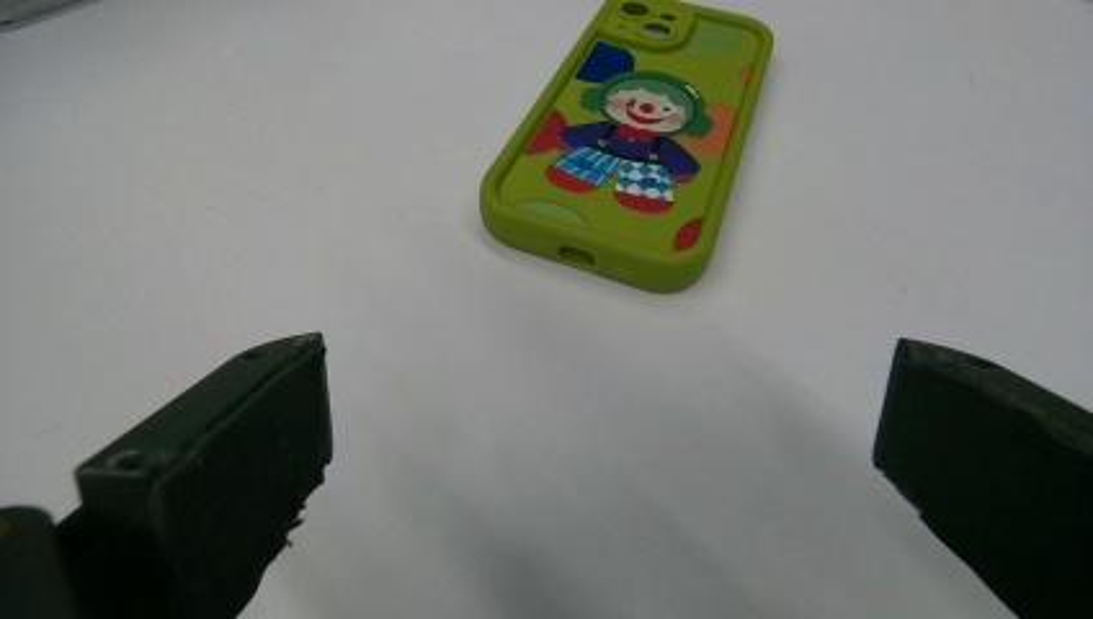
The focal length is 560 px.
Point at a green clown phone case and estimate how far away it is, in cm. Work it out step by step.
Location: (609, 176)
Edges: (536, 104), (736, 165)
Size in pixels = sqrt((736 - 536)^2 + (165 - 104)^2) = 209 px
True size ≈ 7.4 cm
Depth = focal length * true size / size in pixels = 560 * 7.4 / 209 = 19.8 cm
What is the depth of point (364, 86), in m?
0.23
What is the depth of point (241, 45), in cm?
24.7
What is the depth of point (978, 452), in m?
0.07
